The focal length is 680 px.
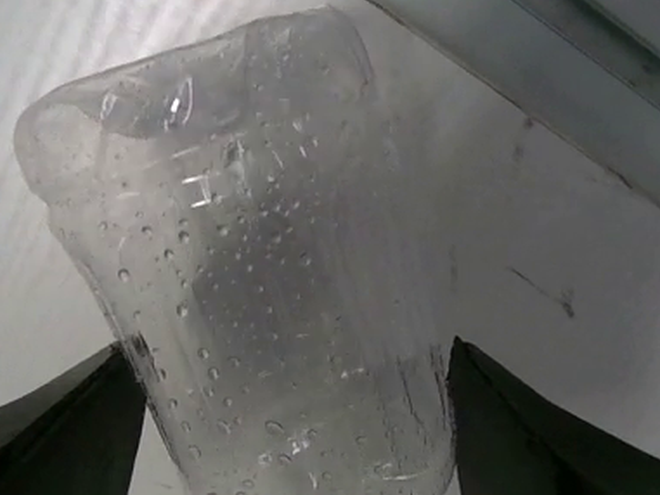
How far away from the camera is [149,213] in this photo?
0.136 meters

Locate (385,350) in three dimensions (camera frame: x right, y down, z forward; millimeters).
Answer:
(13, 24, 157)

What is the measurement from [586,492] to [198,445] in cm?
10.1

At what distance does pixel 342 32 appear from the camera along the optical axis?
14.4cm

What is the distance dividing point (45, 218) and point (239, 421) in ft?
0.221

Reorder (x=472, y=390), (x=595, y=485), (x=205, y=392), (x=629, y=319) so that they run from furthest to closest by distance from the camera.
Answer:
(x=629, y=319)
(x=205, y=392)
(x=472, y=390)
(x=595, y=485)

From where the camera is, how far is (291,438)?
154 mm

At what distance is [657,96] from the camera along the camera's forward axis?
0.166 meters

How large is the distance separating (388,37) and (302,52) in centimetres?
2.1

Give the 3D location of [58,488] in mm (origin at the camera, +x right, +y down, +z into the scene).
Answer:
(-40, 35, 97)

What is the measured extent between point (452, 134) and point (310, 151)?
3.5cm

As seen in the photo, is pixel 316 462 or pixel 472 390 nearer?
pixel 472 390

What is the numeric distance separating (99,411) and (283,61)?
7.6 cm

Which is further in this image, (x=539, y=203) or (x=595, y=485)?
(x=539, y=203)

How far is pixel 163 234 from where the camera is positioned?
0.449 feet

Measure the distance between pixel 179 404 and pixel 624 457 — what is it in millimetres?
95

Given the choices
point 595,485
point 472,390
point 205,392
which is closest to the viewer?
point 595,485

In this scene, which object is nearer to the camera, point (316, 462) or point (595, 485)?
point (595, 485)

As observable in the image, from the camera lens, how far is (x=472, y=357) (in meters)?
0.131

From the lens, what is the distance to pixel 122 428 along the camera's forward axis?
0.413 ft

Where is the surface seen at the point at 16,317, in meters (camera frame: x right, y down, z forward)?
(-0.080, 0.018, 0.172)

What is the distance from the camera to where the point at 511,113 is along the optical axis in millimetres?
154

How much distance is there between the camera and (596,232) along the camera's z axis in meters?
0.163
